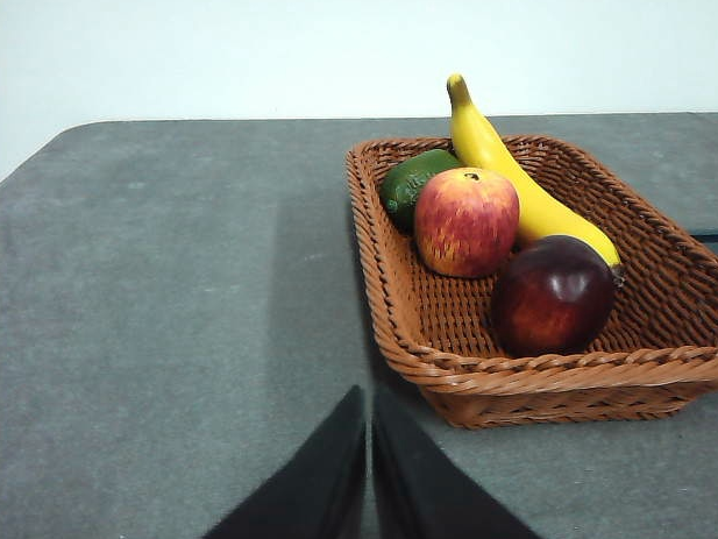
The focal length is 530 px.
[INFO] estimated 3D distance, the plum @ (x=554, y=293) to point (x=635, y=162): 411 millimetres.
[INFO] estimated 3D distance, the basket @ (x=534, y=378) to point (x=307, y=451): 146 millimetres.
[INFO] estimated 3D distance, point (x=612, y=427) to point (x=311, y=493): 240 millimetres.
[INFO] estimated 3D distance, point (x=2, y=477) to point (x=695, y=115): 877 millimetres.
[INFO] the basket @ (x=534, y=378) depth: 212 millimetres.
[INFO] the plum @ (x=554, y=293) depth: 264 millimetres.
